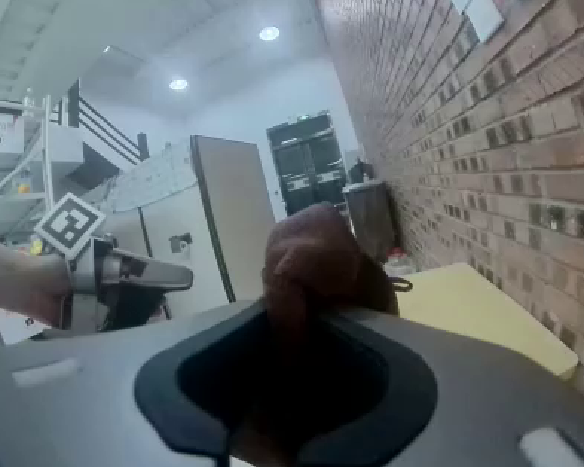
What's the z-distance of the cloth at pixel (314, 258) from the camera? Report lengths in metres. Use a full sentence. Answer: The distance between the camera and the cloth at pixel (314, 258) comes out to 0.10 metres.
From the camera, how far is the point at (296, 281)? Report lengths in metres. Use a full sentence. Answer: The point at (296, 281) sits 0.10 metres from the camera.
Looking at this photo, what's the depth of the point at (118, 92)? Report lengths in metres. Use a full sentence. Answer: The camera is separated from the point at (118, 92) by 4.03 metres.
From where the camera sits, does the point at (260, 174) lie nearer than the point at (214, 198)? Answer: no
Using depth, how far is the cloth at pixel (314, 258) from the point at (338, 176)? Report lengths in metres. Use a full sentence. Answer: The direct distance between the cloth at pixel (314, 258) and the point at (338, 176) works out to 5.85 metres.
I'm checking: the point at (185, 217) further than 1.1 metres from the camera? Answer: yes
